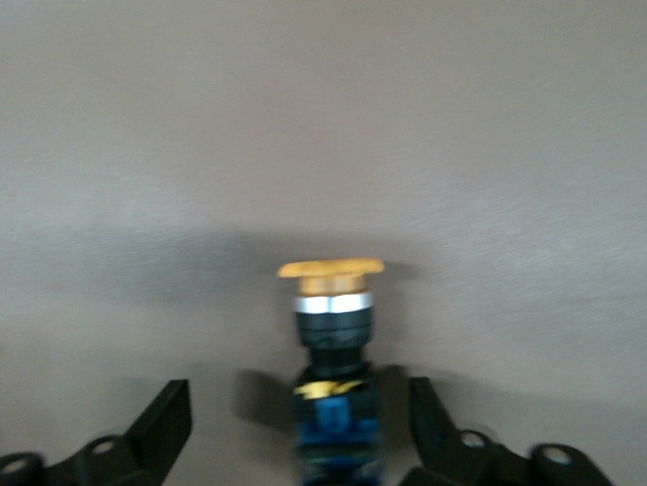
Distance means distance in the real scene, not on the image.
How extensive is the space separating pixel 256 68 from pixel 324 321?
0.12 meters

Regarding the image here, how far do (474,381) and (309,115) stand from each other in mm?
130

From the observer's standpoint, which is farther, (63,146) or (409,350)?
(63,146)

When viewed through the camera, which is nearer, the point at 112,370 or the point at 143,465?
the point at 143,465

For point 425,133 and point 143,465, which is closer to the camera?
point 143,465

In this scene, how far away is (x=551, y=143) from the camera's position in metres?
0.16

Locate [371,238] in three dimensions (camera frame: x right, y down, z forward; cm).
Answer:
(1.9, -0.3, 16.4)

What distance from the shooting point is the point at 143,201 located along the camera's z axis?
7.04 inches

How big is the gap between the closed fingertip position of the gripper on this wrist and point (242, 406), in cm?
2.6

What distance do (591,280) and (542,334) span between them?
2.8cm

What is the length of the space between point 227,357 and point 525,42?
7.14 inches

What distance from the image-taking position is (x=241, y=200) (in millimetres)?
172

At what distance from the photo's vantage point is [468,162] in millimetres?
160

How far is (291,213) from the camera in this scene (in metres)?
0.17

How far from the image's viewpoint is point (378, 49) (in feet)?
0.55

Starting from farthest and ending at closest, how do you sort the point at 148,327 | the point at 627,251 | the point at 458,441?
1. the point at 148,327
2. the point at 627,251
3. the point at 458,441

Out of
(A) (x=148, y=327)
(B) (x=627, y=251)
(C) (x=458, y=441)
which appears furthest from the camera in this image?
(A) (x=148, y=327)

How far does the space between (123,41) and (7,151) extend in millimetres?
79

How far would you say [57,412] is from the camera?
0.18 meters

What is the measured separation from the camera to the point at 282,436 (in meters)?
0.16

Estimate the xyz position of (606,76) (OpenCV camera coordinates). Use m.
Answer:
(0.112, -0.067, 0.155)

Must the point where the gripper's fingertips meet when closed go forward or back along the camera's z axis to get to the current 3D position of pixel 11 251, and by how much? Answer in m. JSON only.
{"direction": "forward", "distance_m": 0.024}

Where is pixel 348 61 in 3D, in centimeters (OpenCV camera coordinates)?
(1.0, -8.0, 16.9)

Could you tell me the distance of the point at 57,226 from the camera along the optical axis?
0.18 metres

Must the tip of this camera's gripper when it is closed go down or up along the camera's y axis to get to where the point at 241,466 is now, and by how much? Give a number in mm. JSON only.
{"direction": "down", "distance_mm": 34}

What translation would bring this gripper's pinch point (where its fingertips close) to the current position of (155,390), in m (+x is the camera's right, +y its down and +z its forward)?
(-0.065, 0.005, 0.008)

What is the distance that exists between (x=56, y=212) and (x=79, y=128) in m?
0.04
